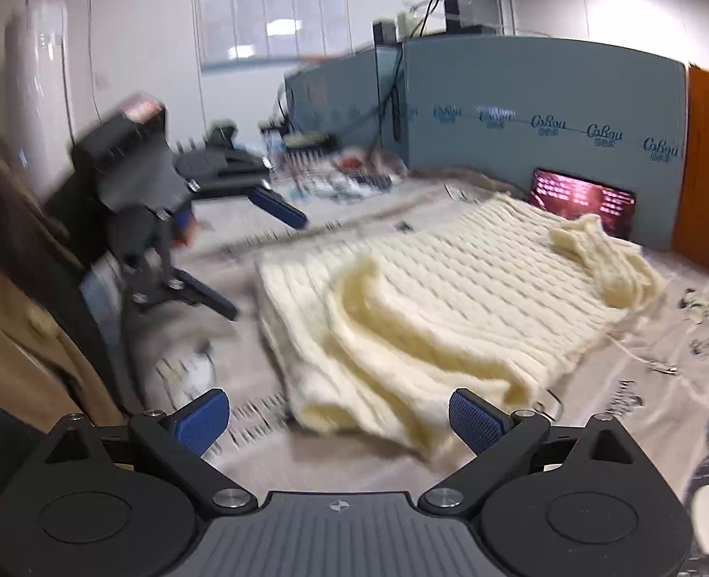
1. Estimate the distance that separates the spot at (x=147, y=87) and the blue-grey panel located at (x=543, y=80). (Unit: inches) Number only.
84.2
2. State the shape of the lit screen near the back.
It is rectangular.
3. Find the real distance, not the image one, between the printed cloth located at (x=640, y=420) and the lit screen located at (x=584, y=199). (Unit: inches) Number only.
14.8
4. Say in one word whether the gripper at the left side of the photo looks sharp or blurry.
Blurry
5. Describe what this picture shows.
A cream textured cloth lies partly folded on a surface covered with printed fabric, with a robot gripper in the foreground, another gripper on the left and blue-grey panels behind.
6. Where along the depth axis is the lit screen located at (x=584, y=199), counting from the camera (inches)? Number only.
16.6
